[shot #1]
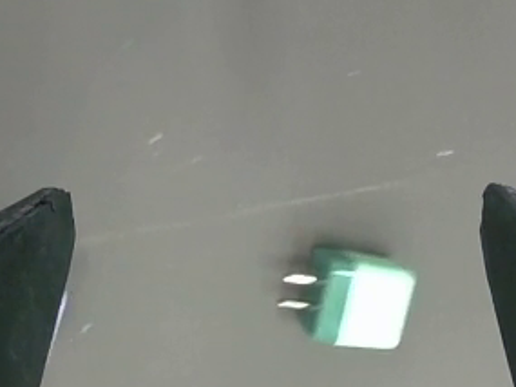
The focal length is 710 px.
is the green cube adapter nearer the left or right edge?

right

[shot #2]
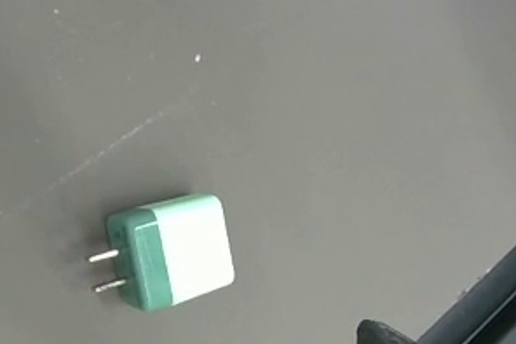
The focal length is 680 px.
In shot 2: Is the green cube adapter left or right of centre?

left

